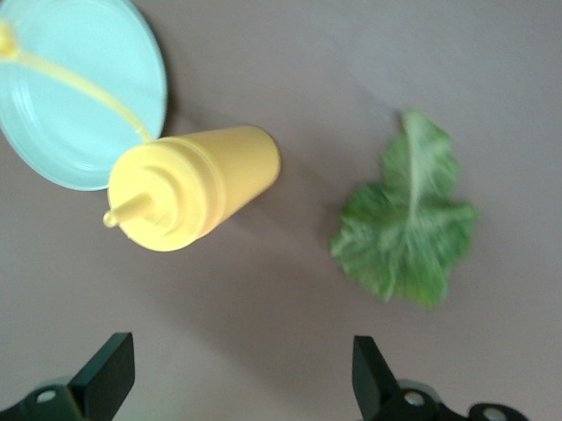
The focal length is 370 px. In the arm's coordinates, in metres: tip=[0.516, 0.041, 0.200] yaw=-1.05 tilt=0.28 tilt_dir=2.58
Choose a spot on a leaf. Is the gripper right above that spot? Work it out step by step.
Leaf: pixel (402, 236)
Where the gripper would land: (311, 219)
Gap right in the picture: about 0.082 m
Gap up in the picture: about -0.006 m
Picture right, in the arm's axes = (cos(yaw), sin(yaw)) = (cos(-1.05), sin(-1.05)) = (0.498, -0.867)
Picture up, in the arm's axes = (-sin(yaw), cos(yaw)) = (0.867, 0.498)
Move = gap right * picture right + gap up * picture up = 0.082 * (0.498, -0.867) + (-0.006) * (0.867, 0.498) = (0.036, -0.074) m
Target = tip + move = (0.516, 0.041) + (0.036, -0.074) = (0.552, -0.033) m
Length of the move = sqrt(0.036^2 + (-0.074)^2) = 0.082 m
Lined up (within 0.02 m)? 0.082 >= 0.02, so no
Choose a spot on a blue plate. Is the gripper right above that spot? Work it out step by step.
Blue plate: pixel (74, 21)
Where the gripper would land: (311, 219)
Gap right in the picture: about -0.228 m
Gap up in the picture: about 0.189 m
Picture right, in the arm's axes = (cos(yaw), sin(yaw)) = (cos(-1.05), sin(-1.05)) = (0.498, -0.867)
Picture up, in the arm's axes = (-sin(yaw), cos(yaw)) = (0.867, 0.498)
Move = gap right * picture right + gap up * picture up = -0.228 * (0.498, -0.867) + 0.189 * (0.867, 0.498) = (0.050, 0.292) m
Target = tip + move = (0.516, 0.041) + (0.050, 0.292) = (0.566, 0.333) m
Length of the move = sqrt(0.050^2 + 0.292^2) = 0.296 m
Lined up (within 0.02 m)? 0.296 >= 0.02, so no
